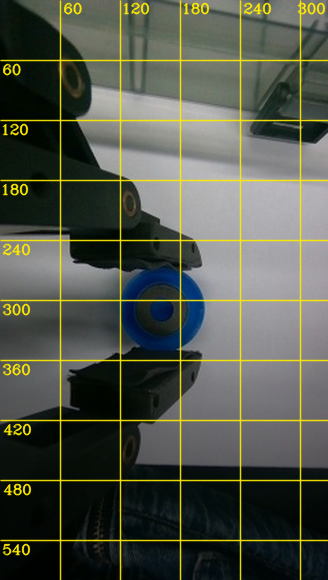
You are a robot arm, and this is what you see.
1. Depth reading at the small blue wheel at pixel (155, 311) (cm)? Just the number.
9.5
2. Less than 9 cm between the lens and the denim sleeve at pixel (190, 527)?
Nope
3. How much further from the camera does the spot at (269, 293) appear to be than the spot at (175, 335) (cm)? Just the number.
2.6
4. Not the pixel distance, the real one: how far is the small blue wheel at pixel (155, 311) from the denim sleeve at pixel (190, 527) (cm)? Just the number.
15.1
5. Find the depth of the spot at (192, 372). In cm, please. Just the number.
9.4
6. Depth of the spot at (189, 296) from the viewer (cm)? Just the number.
9.4
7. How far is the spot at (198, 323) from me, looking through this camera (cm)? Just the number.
9.5
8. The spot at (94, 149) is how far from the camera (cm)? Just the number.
11.2
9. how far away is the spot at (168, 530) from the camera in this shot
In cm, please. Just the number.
16.5
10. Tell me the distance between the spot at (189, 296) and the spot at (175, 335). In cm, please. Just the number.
1.3
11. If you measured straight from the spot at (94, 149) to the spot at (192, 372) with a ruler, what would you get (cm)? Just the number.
8.9
